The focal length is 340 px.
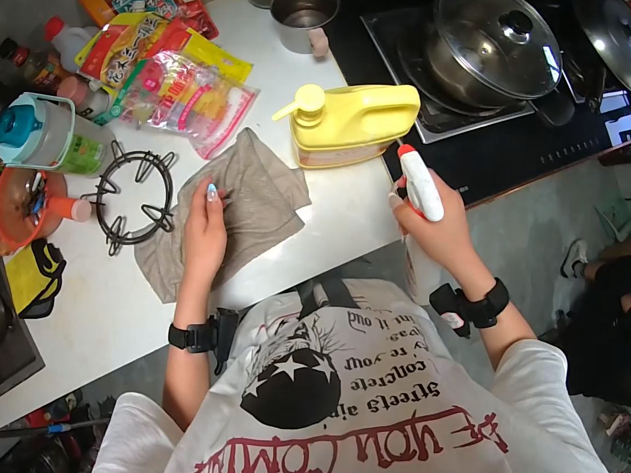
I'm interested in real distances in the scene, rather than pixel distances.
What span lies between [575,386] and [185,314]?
75.62 inches

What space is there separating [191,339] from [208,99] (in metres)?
0.380

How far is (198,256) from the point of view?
400 millimetres

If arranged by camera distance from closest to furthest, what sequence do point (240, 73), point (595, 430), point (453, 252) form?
point (453, 252), point (240, 73), point (595, 430)

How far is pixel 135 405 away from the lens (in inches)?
10.49

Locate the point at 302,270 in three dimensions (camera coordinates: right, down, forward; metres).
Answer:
(-0.021, 0.055, 0.554)

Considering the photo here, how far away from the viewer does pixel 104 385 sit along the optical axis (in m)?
1.302

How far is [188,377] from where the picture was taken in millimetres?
364

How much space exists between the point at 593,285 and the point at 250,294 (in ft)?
5.012

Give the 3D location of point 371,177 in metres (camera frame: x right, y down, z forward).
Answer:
(0.090, -0.098, 0.545)

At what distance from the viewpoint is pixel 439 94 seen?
1.772 ft

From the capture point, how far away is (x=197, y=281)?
396 millimetres

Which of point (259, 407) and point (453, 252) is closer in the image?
point (259, 407)

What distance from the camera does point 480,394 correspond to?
251 millimetres

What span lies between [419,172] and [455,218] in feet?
0.214

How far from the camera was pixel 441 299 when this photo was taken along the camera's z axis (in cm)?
39.8

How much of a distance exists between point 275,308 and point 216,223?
0.164m

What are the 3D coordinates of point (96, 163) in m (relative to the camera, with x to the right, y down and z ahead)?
(-0.370, -0.138, 0.483)

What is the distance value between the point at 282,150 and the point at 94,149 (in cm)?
31.8

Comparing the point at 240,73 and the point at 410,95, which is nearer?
the point at 410,95

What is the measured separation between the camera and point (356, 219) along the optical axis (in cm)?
54.6

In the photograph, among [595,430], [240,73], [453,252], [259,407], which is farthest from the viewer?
[595,430]
